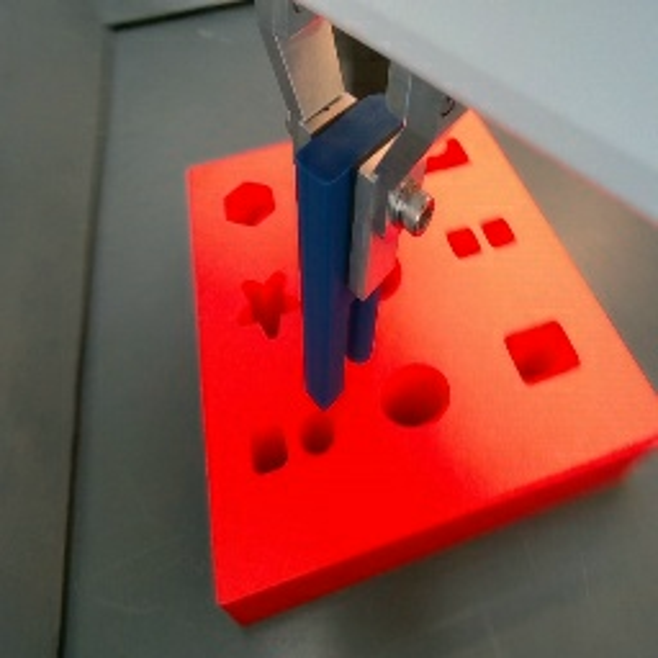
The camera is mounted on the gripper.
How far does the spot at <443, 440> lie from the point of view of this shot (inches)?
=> Around 7.8 inches.
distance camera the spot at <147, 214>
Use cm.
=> Around 35.3 centimetres.
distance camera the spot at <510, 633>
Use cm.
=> Around 20.3 centimetres.
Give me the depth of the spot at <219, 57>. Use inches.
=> Around 18.5 inches.
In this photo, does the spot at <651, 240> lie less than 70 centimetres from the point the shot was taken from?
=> Yes.
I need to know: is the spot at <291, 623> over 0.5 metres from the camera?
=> No.
